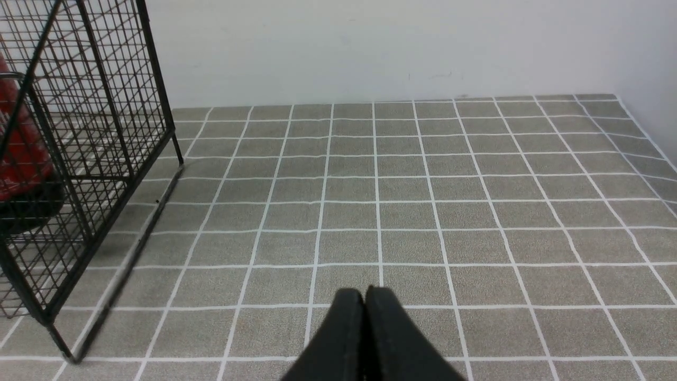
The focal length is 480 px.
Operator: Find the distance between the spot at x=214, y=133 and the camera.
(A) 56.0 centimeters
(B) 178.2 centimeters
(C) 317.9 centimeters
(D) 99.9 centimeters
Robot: (A)
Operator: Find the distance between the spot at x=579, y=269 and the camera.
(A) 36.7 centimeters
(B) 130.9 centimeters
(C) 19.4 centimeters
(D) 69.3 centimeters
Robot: (A)
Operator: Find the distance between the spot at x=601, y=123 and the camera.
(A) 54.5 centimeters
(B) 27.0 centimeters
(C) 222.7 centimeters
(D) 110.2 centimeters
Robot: (A)
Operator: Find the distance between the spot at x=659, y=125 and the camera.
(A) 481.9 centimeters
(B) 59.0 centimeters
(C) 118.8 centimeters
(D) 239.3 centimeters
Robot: (B)
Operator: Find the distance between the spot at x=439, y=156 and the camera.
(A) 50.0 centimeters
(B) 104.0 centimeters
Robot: (A)
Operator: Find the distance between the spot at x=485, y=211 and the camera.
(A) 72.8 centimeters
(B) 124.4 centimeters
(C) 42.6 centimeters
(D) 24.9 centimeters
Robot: (C)
